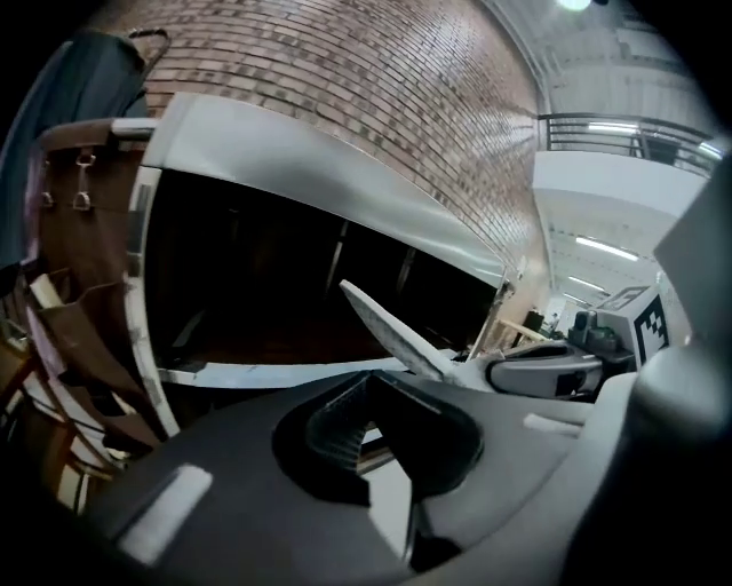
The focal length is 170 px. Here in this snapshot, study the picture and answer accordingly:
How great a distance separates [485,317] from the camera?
49.4 centimetres

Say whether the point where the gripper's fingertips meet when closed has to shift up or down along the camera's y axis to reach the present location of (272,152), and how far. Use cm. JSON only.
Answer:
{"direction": "up", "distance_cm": 17.7}

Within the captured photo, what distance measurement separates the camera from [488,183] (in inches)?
42.23

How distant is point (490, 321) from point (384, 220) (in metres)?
0.551

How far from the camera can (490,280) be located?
0.411 meters

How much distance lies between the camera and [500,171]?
1107 millimetres

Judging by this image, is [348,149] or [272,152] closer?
[272,152]

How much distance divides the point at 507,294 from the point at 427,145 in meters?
0.829

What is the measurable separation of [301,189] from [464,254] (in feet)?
0.976

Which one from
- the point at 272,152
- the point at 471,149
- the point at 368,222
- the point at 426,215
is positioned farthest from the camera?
the point at 471,149

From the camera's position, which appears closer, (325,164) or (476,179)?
(325,164)

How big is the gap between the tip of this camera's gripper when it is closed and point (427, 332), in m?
0.595

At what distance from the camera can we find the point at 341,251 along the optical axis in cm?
63.2

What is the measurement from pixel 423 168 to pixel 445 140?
0.287 metres

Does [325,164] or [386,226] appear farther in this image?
[386,226]

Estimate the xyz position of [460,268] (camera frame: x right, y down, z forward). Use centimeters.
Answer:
(17.9, -4.0, 31.0)

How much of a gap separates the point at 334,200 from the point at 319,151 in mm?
52

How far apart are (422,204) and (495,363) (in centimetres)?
20.9

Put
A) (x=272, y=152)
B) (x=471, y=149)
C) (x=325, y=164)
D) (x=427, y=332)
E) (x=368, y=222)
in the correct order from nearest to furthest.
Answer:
1. (x=272, y=152)
2. (x=325, y=164)
3. (x=368, y=222)
4. (x=427, y=332)
5. (x=471, y=149)

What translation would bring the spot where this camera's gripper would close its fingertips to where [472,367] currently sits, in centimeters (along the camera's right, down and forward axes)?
(9.2, 2.2, 3.1)

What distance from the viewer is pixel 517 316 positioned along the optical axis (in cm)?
283.3

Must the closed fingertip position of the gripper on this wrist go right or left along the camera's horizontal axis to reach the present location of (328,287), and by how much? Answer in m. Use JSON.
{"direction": "left", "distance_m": 0.158}

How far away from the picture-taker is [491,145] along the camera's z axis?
0.962m

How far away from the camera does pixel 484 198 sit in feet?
3.586

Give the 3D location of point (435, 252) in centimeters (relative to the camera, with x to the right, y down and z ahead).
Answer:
(10.6, -5.8, 25.9)

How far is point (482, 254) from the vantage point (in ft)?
1.117

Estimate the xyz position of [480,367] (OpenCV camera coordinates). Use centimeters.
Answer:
(10.9, 7.6, 14.0)
